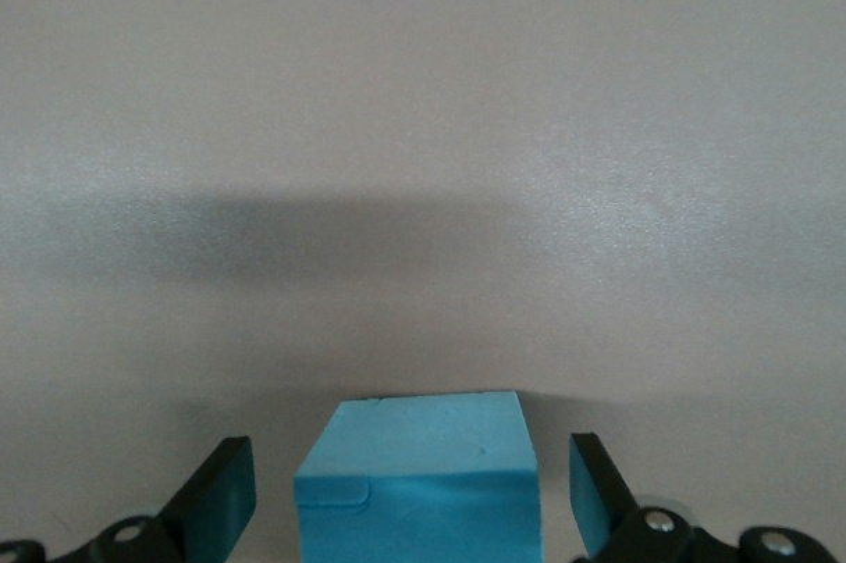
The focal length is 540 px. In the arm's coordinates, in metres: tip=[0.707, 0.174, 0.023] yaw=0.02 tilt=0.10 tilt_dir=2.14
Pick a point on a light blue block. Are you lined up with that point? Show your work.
Light blue block: at (415, 487)
Going straight down, the gripper lands at: (413, 442)
Gap right in the picture: about 0.004 m
Gap up in the picture: about 0.004 m
Picture right, in the arm's axes = (cos(yaw), sin(yaw)) = (cos(0.02), sin(0.02)) = (1.000, 0.020)
Picture up, in the arm's axes = (-sin(yaw), cos(yaw)) = (-0.020, 1.000)
Move = gap right * picture right + gap up * picture up = 0.004 * (1.000, 0.020) + 0.004 * (-0.020, 1.000) = (0.004, 0.004) m
New position = tip + move = (0.707, 0.174) + (0.004, 0.004) = (0.711, 0.178) m
Length of the move = sqrt(0.004^2 + 0.004^2) = 0.006 m
Lined up (within 0.02 m)? 0.006 < 0.02, so yes
